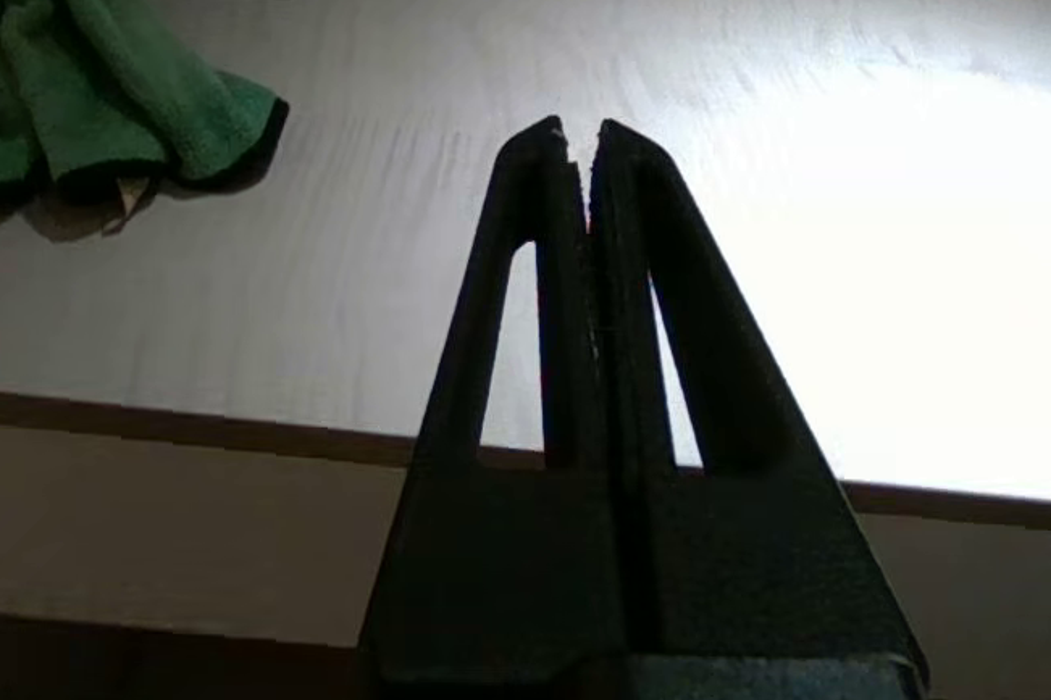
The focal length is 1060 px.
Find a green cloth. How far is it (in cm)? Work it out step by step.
Location: (84, 104)
Edges: (18, 198), (154, 15)
Span in the image = sqrt((154 - 18)^2 + (198 - 15)^2) = 228 px
True span: about 10.4 cm
Distance = focal length * true span / span in the image = 1060 * 10.4 / 228 = 48.4 cm
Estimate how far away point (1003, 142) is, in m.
0.614
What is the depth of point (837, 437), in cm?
42.5
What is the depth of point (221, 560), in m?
0.450
